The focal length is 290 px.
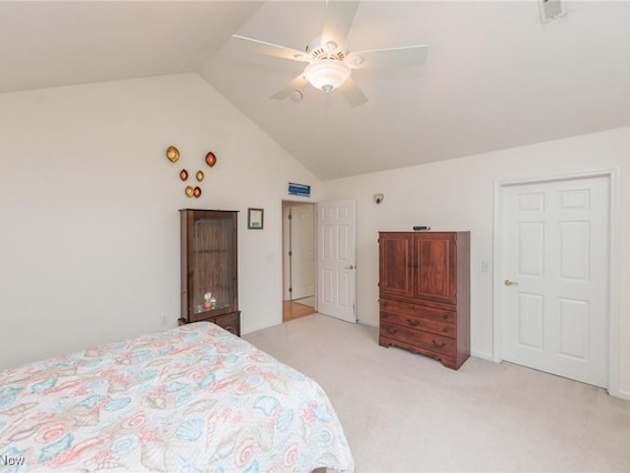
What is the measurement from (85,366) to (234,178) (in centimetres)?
266

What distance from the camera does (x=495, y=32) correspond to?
2040 millimetres

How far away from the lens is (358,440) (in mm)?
1990

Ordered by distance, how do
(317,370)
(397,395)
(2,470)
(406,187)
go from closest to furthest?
1. (2,470)
2. (397,395)
3. (317,370)
4. (406,187)

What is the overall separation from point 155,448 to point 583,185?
12.1 feet

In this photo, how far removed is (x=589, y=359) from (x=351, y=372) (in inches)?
86.4

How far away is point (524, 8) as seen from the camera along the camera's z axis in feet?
6.08

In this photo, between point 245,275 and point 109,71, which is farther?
point 245,275

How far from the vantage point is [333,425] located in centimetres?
152

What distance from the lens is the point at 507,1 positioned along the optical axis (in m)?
1.85

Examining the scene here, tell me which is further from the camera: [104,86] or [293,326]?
[293,326]

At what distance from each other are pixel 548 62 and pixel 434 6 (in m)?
0.94

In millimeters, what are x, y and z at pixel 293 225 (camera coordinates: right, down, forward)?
(-451, -221, 6160)

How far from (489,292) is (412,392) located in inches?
57.5

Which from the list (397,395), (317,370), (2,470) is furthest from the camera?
(317,370)

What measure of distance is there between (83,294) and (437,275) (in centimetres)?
351

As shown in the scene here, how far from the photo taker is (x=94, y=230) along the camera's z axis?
2832 mm

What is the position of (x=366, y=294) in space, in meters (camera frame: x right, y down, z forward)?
(0.78, 0.88, 4.42)

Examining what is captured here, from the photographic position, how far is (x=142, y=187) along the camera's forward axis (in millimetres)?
3111

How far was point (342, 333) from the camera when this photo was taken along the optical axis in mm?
4048

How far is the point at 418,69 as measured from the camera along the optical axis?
97.5 inches

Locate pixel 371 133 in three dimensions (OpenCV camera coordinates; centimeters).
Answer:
(66, -121, 345)

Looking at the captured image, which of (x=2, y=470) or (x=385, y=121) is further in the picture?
(x=385, y=121)
